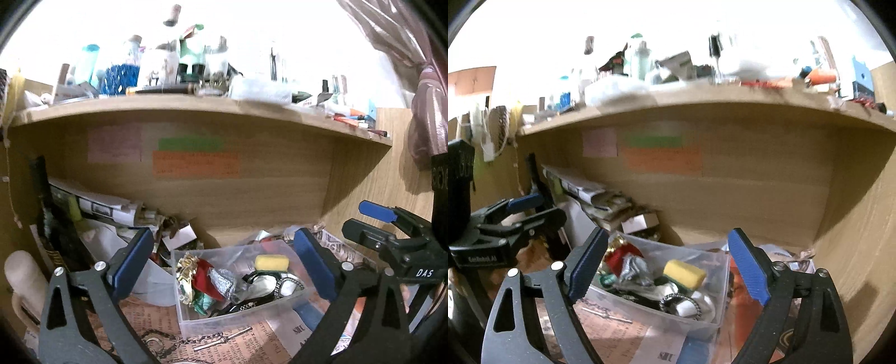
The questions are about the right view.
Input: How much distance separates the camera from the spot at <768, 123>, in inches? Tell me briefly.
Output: Somewhere near 11.4 inches.
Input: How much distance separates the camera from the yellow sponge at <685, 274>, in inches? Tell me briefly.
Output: Somewhere near 9.5 inches.
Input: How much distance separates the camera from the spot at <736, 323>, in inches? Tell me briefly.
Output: Somewhere near 8.4 inches.
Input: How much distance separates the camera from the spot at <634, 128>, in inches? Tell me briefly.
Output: Somewhere near 16.4 inches.
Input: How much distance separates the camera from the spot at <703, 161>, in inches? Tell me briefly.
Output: Somewhere near 14.8 inches.
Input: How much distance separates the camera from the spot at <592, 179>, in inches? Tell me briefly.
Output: Somewhere near 20.8 inches.
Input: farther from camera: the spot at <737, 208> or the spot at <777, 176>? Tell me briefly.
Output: The spot at <737, 208>.
